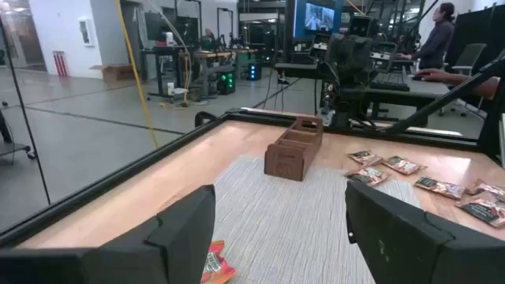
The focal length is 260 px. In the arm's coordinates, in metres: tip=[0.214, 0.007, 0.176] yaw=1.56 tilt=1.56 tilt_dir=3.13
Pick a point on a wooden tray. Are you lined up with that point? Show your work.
Wooden tray: at (289, 154)
Where the gripper would land if lowered straight down: below the image
Gap right in the image ≈ 0.065 m
Gap up in the image ≈ 0.362 m
Image right, in the arm's axes = (cos(yaw), sin(yaw)) = (cos(1.56), sin(1.56)) = (0.011, 1.000)
Image up, in the arm's axes = (-sin(yaw), cos(yaw)) = (-1.000, 0.011)
Move = gap right · image right + gap up · image up = 0.065 · (0.011, 1.000) + 0.362 · (-1.000, 0.011) = (-0.361, 0.069) m
Target = tip + move = (0.214, 0.007) + (-0.361, 0.069) = (-0.147, 0.076) m
Distance to move = √((-0.361)² + 0.069²) = 0.368 m
Lined up (within 0.02 m)? 0.368 ≥ 0.02, so no
